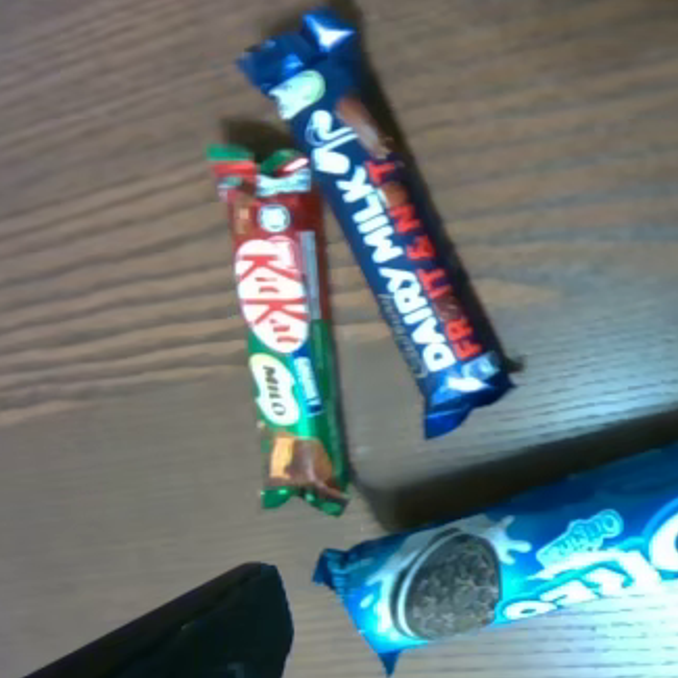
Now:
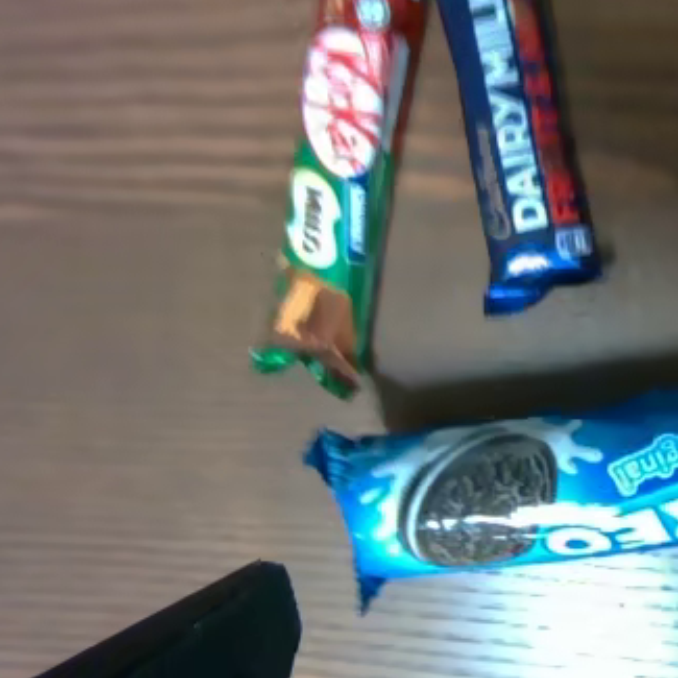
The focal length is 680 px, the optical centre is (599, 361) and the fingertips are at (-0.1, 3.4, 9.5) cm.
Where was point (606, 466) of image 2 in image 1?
[534, 553]
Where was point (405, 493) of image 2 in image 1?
[392, 594]
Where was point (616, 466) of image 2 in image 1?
[542, 552]
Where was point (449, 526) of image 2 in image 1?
[429, 614]
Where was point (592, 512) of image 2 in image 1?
[532, 589]
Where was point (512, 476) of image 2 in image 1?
[466, 571]
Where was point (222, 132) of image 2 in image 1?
[189, 318]
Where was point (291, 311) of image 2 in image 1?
[277, 461]
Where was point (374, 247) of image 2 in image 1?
[329, 393]
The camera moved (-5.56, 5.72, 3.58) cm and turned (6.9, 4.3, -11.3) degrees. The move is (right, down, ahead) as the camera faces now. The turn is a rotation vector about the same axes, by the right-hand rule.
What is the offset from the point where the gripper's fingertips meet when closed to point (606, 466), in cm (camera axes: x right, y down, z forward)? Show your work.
Same point in image 1: (534, 553)
Lens distortion: small
Without the rotation = (534, 553) rotated by (-6.9, -4.3, 11.3) degrees = (432, 625)
Disparity in x = 432 - 606 = -174 px
Pixels from centre = 432 - 599 = -167 px
Depth = (focal length × move right - pixels from centre × move ahead) / disparity = (680 × (-5.56) - (-167) × 3.58) / (-174) = (-3780.8 - (-597.86)) / (-174) = -3182.94 / (-174) = 18.3 cm
Right of the camera = (x - centre x) × depth / focal length = (606 - 599) × 18.3 / 680 = 0.2 cm
Down from the camera = (y - centre y) × depth / focal length = (466 - 361) × 18.3 / 680 = 2.8 cm
From the fingertips = (right, down, depth) - fingertips = (0.2, 2.8, 18.3) - (-0.1, 3.4, 9.5) = (0.3, -0.6, 8.8) cm
If I closed now, would that point be between the fingertips? no
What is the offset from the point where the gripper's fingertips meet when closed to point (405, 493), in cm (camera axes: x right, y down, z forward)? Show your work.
Same point in image 1: (392, 594)
Lens distortion: small
Without the rotation = (392, 594) rotated by (-6.9, -4.3, 11.3) degrees = (270, 643)
Disparity in y = 643 - 493 = 150 px
Pixels from centre = 643 - 361 = 282 px
Depth = (focal length × move down - pixels from centre × move ahead) / disparity = (680 × 5.72 - 282 × 3.58) / 150 = (3889.6 - 1009.56) / 150 = 2880.04 / 150 = 19.2 cm
Right of the camera = (x - centre x) × depth / focal length = (405 - 599) × 19.2 / 680 = -5.5 cm
Down from the camera = (y - centre y) × depth / focal length = (493 - 361) × 19.2 / 680 = 3.7 cm
From the fingertips = (right, down, depth) - fingertips = (-5.5, 3.7, 19.2) - (-0.1, 3.4, 9.5) = (-5.4, 0.3, 9.7) cm
If I closed now, would that point be between the fingertips? no
